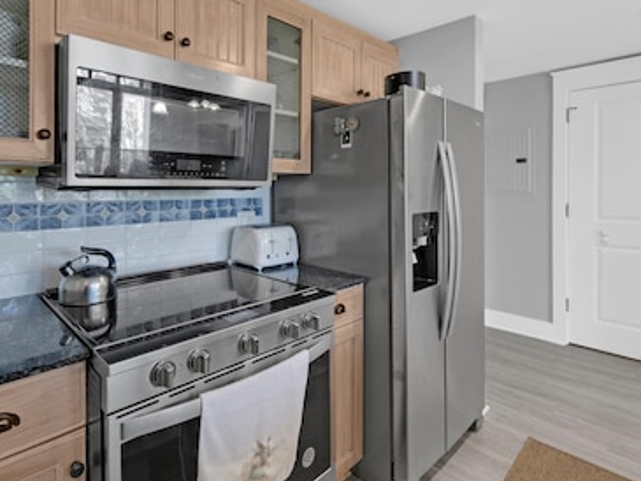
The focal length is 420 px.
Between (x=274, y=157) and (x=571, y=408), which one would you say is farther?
(x=571, y=408)

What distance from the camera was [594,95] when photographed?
3.75 meters

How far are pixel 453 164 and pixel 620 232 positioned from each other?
2.37 m

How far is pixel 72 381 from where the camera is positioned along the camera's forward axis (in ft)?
3.31

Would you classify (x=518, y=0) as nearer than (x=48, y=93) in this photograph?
No

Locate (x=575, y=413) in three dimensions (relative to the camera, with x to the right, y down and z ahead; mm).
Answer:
(1575, 1096, 2806)

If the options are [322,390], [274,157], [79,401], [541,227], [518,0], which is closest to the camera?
[79,401]

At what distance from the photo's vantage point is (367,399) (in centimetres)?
199

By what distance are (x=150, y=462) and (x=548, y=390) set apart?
9.58ft

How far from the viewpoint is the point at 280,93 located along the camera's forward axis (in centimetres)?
212

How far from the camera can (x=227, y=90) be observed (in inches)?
66.6

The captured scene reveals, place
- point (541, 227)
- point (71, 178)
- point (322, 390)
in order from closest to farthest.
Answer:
1. point (71, 178)
2. point (322, 390)
3. point (541, 227)

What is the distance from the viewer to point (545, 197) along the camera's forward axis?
403cm

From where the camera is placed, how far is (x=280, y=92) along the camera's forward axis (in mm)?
2119

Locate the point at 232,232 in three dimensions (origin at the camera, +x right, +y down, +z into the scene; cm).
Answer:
(-50, -4, 225)

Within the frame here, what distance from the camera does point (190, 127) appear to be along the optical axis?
1600mm

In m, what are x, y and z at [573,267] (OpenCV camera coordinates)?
(2.18, 0.25, 3.94)

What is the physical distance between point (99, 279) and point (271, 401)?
724 millimetres

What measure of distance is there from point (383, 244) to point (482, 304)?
94cm

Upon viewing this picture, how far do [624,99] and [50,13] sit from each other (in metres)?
4.03

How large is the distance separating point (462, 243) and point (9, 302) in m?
2.06

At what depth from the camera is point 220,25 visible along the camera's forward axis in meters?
1.76
